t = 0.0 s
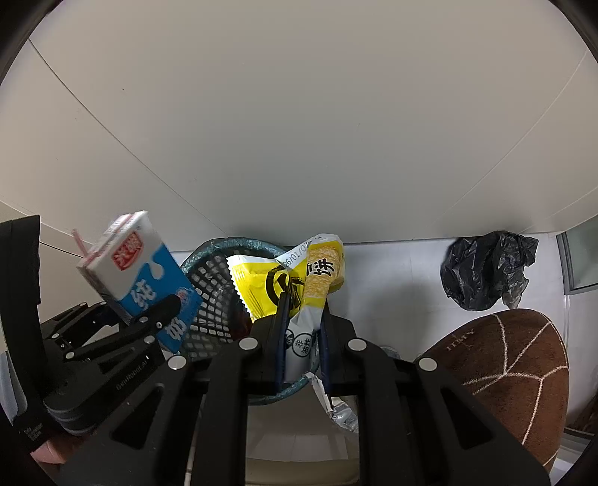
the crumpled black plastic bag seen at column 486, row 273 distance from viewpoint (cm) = 46
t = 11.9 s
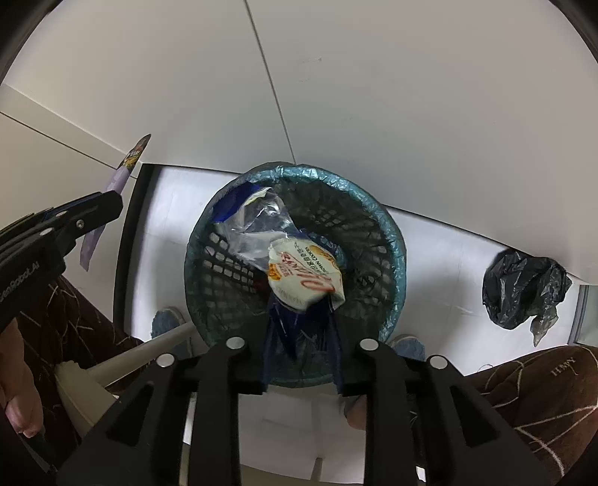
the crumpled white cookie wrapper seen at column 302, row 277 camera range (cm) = 11
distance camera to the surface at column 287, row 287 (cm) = 10
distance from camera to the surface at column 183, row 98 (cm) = 18
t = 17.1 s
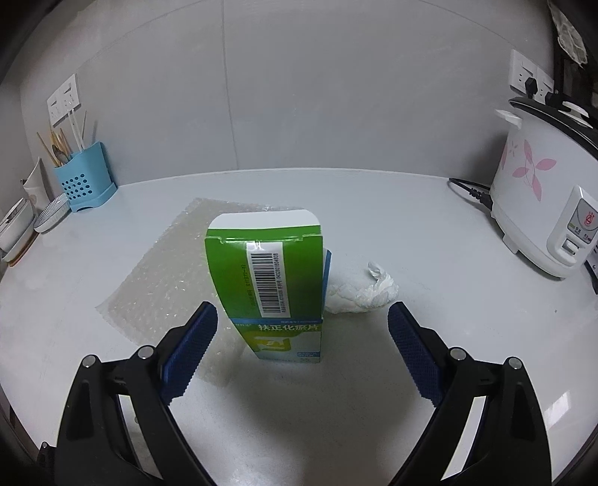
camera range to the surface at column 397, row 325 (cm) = 10
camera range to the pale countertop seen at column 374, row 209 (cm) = 30
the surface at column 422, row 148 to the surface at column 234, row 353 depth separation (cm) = 19
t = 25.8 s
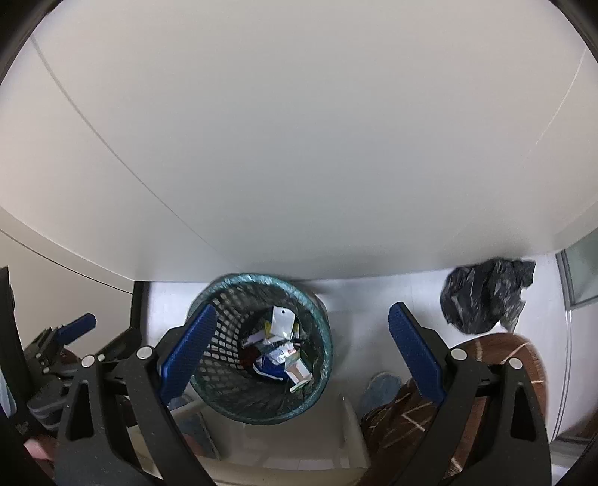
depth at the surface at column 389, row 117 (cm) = 13
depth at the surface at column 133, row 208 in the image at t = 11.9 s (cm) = 52
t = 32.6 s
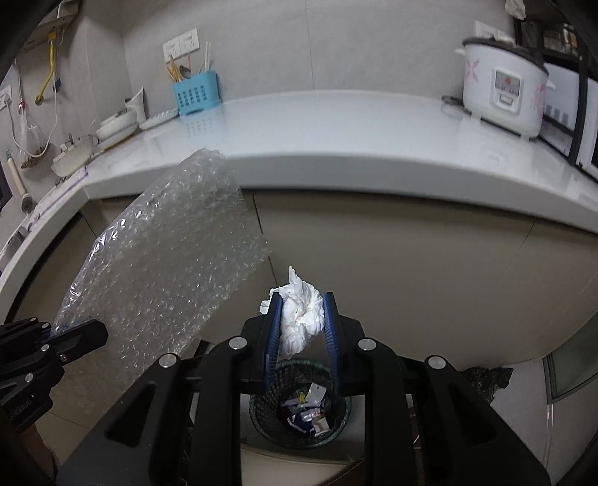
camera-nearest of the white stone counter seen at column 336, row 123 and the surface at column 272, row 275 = white stone counter seen at column 336, row 123
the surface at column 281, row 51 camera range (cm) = 51
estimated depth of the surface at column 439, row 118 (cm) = 32
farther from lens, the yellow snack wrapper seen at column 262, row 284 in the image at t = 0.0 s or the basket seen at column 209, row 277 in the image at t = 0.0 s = basket
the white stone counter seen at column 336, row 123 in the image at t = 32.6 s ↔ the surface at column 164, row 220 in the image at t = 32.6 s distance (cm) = 24
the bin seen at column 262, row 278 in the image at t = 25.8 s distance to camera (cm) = 39
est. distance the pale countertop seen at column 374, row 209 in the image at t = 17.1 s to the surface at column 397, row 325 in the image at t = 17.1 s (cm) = 22
